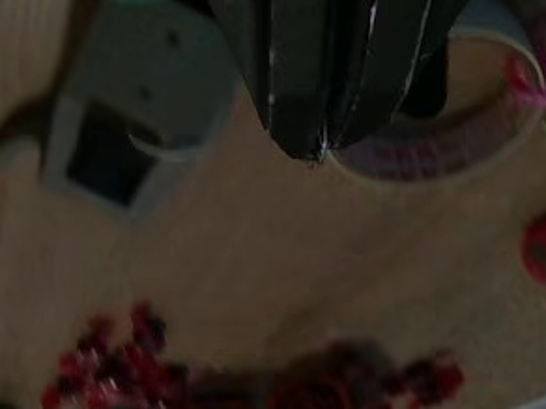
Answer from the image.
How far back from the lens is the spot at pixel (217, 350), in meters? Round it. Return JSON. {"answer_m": 0.48}
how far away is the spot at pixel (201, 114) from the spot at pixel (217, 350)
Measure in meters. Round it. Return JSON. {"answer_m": 0.25}
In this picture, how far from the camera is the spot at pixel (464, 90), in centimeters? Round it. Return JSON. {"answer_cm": 30}
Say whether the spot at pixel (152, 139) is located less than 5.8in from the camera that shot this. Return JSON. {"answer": false}
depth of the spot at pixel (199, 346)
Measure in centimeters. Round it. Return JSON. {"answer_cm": 47}
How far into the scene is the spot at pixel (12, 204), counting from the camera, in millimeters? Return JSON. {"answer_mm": 329}
